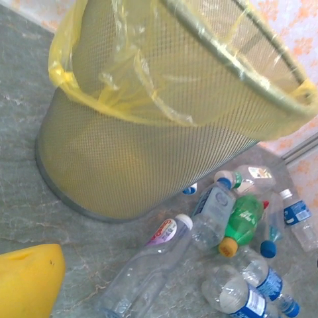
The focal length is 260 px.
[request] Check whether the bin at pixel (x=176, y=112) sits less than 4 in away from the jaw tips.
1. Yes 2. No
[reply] 2
